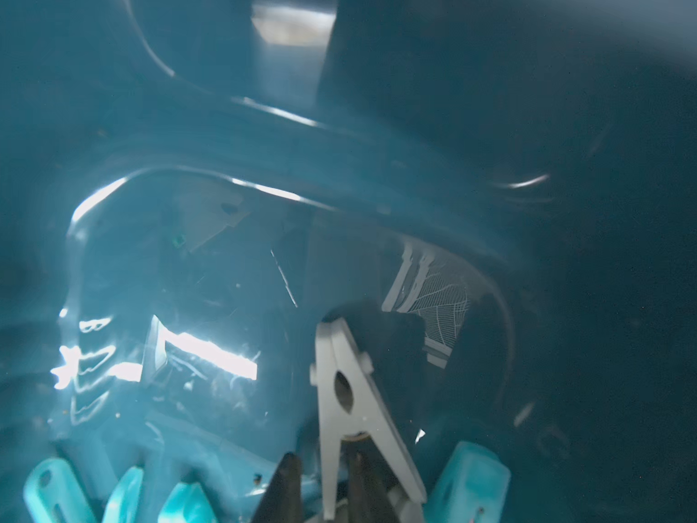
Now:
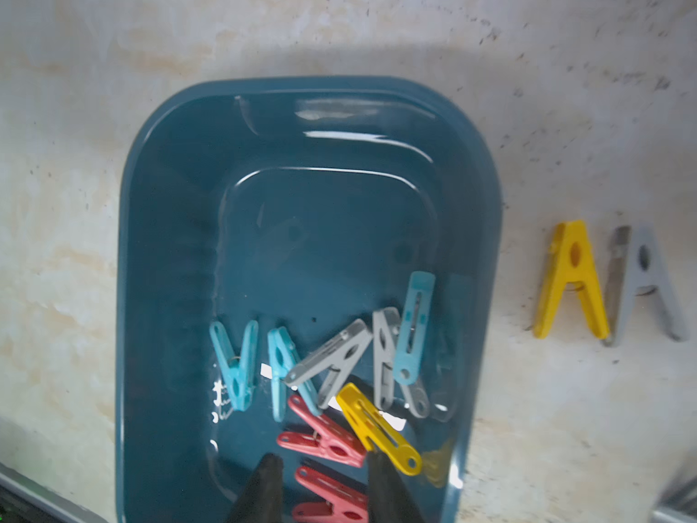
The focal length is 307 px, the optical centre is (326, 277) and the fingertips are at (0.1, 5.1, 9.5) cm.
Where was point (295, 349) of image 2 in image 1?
out of view
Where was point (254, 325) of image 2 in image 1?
[133, 477]
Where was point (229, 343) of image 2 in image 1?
[81, 497]
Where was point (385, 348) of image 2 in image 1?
out of view
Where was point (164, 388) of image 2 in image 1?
out of view
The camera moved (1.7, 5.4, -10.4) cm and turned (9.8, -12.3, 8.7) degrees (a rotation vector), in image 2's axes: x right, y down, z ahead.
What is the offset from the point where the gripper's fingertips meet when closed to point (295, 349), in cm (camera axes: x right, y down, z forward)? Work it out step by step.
In image 1: out of view, so can't triangulate
Depth by eye ≈ 19.6 cm
Right of the camera ≈ -2.0 cm
Down from the camera ≈ 4.3 cm
From the fingertips = (right, down, depth) - fingertips = (-2.0, 4.3, 19.6) - (0.1, 5.1, 9.5) = (-2.1, -0.8, 10.1) cm
Would the fingertips close on that exact spot? no
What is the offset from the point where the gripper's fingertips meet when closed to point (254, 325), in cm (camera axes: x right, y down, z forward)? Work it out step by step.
In image 1: (133, 477)
Lens distortion: small
Without the rotation = (133, 477) rotated by (-9.8, 12.3, -8.7) degrees = (232, 560)
Shift in y = 560 - 325 = 235 px
Pixels from centre = 560 - 277 = 283 px
Depth = (focal length * move down - pixels from centre * move ahead) / shift = (307 * 5.4 - 283 * (-10.4)) / 235 = (1657.8 - (-2943.2)) / 235 = 4601 / 235 = 19.6 cm
Right of the camera ≈ -4.6 cm
Down from the camera ≈ 2.8 cm
From the fingertips = (right, down, depth) - fingertips = (-4.6, 2.8, 19.6) - (0.1, 5.1, 9.5) = (-4.7, -2.3, 10.1) cm
Would the fingertips close on that exact spot? no
